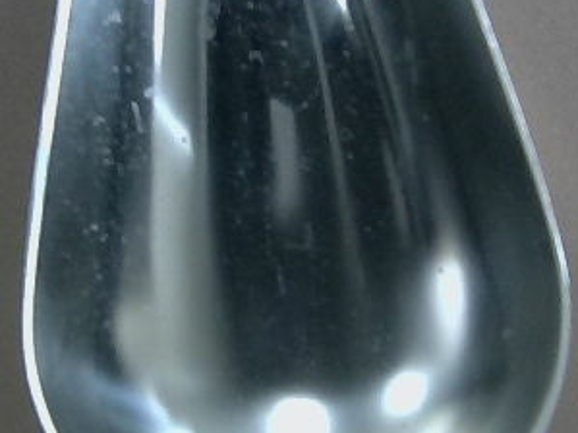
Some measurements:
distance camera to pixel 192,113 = 0.196 m
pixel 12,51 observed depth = 0.205 m
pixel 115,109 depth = 0.197 m
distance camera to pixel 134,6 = 0.198 m
